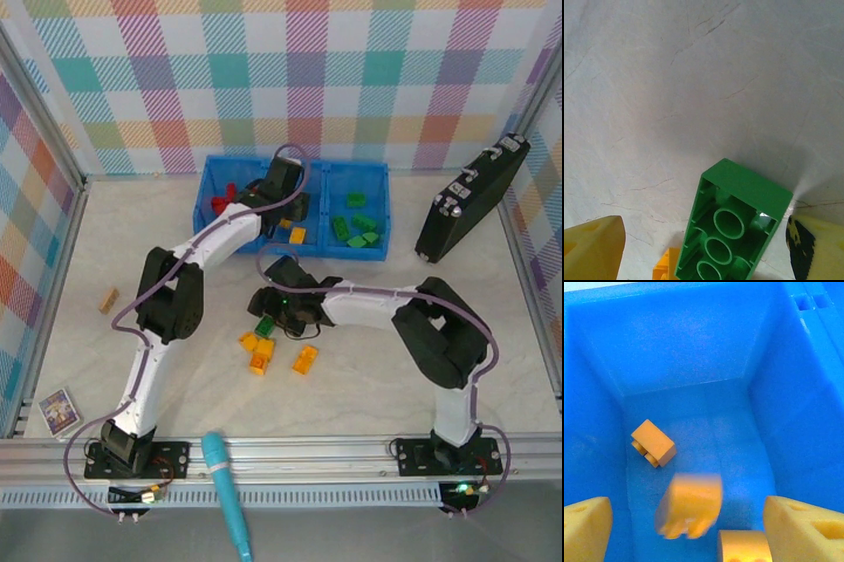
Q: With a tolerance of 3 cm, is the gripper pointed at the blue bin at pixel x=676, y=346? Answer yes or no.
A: No.
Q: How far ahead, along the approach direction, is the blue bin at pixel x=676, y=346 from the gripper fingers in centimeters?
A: 11.5
